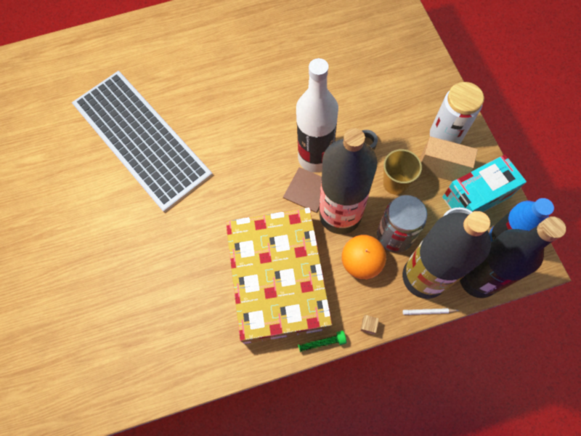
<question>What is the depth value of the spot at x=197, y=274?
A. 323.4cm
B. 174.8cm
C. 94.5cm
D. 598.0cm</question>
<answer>C.</answer>
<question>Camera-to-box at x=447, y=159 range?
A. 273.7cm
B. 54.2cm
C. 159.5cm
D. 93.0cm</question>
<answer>D.</answer>
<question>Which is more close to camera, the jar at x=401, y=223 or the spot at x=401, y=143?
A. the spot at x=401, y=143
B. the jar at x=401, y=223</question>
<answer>B.</answer>
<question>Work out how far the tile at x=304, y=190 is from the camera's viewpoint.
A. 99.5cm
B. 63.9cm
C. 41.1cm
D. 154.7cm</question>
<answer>A.</answer>
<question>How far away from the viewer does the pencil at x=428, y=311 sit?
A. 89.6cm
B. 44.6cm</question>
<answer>A.</answer>
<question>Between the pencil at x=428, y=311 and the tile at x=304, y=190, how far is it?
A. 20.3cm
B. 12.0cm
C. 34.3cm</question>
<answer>C.</answer>
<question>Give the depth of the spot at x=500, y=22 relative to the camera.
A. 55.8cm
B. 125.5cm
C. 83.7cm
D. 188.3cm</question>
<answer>D.</answer>
